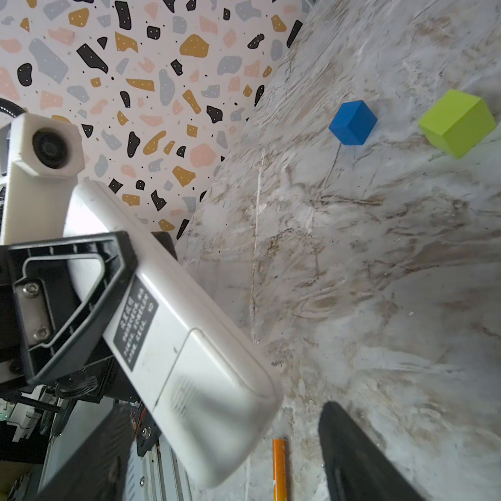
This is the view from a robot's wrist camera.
**If the camera had to dodge the green cube @ (457,128), which way should it dodge, left or right?**
left

**Which direction word would mislead someone about where the blue cube @ (352,123) is relative to the green cube @ (457,128), left or right?**
right

**If a point cloud filter discards everything nearer than a cutoff distance, which of the green cube @ (457,128) or the blue cube @ (352,123) could survive while the other is cut?**
the blue cube

**Splitting the photo down the middle, which half would be wrong to throw away if the blue cube @ (352,123) is needed, left or right?**
right

